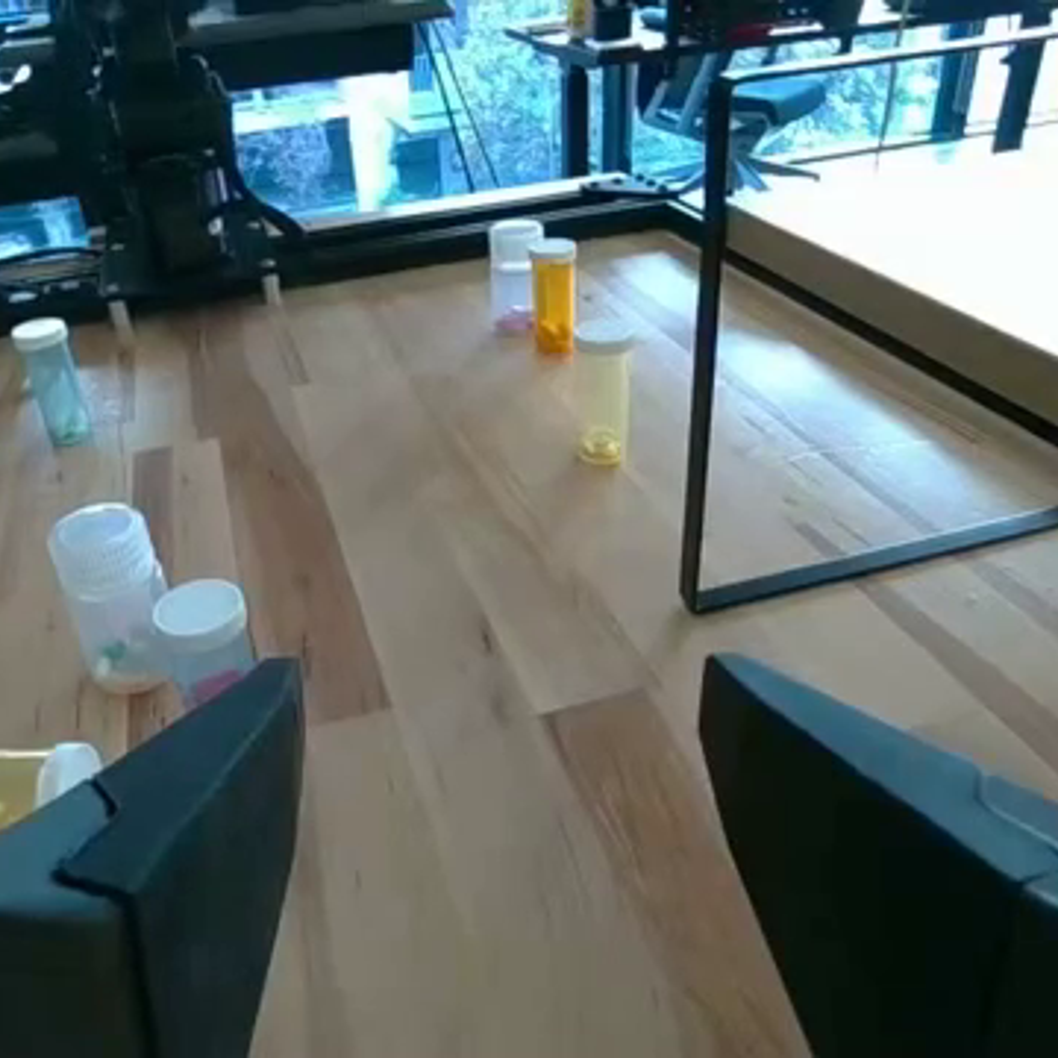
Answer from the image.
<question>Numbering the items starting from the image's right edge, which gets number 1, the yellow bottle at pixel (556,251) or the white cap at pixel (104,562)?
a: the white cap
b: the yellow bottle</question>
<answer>b</answer>
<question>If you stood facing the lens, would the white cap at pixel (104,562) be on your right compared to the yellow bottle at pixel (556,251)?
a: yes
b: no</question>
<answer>a</answer>
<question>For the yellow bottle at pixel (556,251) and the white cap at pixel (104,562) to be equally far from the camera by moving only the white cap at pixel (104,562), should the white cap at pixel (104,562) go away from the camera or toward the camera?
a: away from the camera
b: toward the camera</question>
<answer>a</answer>
